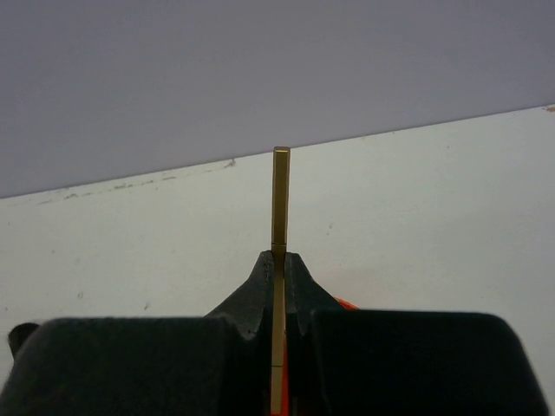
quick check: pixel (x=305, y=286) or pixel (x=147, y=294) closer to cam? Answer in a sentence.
Between pixel (x=147, y=294) and pixel (x=305, y=286), the nearer to the camera turns out to be pixel (x=305, y=286).
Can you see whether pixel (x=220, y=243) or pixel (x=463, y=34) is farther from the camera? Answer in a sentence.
Out of pixel (x=220, y=243) and pixel (x=463, y=34), the one further from the camera is pixel (x=220, y=243).
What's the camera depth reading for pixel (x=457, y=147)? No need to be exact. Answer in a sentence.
Relative to the camera, pixel (x=457, y=147) sits at a depth of 39cm.
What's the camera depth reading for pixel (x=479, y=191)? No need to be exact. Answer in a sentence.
In camera coordinates, pixel (x=479, y=191) has a depth of 36cm.
